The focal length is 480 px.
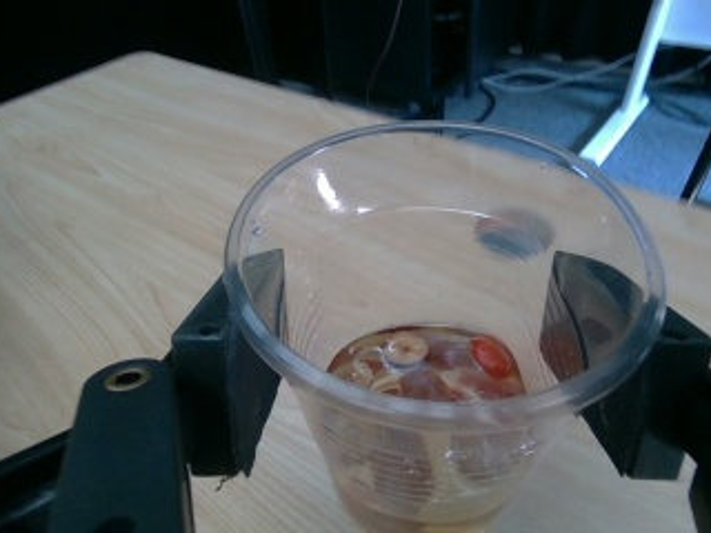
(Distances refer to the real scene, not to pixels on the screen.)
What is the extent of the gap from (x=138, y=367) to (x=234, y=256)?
22mm

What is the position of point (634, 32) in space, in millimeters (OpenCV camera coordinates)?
(999, -840, 1690)

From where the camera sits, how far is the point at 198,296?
0.948 feet

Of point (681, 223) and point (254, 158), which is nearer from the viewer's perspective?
point (681, 223)

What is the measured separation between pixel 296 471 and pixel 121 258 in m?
0.197

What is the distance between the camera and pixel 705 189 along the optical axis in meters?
1.234

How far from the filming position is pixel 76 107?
20.18 inches

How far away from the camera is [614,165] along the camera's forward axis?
1.386 metres

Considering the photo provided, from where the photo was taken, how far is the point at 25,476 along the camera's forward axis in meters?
0.065

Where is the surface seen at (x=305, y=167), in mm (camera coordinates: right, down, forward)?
(-10, -21, 101)

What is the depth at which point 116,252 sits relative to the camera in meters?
0.328

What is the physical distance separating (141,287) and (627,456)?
0.937 feet

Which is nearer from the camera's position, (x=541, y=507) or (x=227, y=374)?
(x=227, y=374)

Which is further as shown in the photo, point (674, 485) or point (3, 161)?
point (3, 161)

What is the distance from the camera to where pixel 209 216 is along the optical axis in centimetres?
34.8

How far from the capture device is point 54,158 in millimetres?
432

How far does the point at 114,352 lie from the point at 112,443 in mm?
233

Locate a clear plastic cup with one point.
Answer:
(441, 334)
